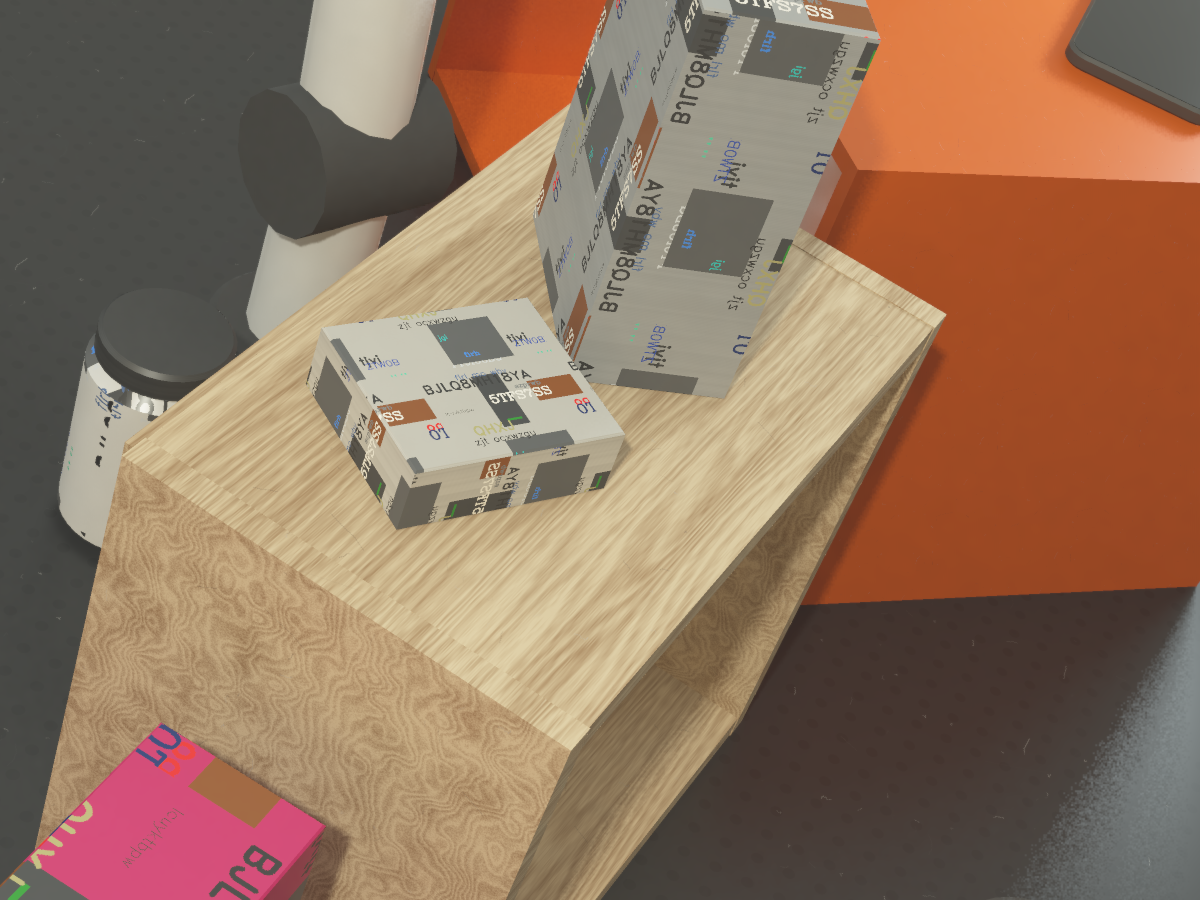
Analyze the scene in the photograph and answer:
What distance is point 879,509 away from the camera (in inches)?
45.90

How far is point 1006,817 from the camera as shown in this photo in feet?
3.732

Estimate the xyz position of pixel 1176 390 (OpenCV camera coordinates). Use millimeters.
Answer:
(278, -29, 1172)

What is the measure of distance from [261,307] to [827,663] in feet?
1.059

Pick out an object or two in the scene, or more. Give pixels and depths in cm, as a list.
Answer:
- box (690, 178): 81.4 cm

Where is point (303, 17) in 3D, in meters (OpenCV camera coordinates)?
(-0.177, -0.258, 1.449)

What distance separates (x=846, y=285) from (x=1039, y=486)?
0.888 feet

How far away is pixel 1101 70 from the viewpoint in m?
1.105

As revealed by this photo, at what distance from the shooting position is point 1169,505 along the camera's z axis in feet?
4.069

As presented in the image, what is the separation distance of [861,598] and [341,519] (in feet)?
1.577

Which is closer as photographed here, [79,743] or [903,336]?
[79,743]

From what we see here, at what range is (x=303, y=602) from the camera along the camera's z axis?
771 millimetres

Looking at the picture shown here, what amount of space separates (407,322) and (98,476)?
287 mm

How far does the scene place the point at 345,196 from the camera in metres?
1.089

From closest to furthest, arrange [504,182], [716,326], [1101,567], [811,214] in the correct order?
[716,326], [504,182], [1101,567], [811,214]

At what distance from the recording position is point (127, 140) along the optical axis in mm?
1315

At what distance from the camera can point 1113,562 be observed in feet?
4.140

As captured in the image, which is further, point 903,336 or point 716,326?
point 903,336
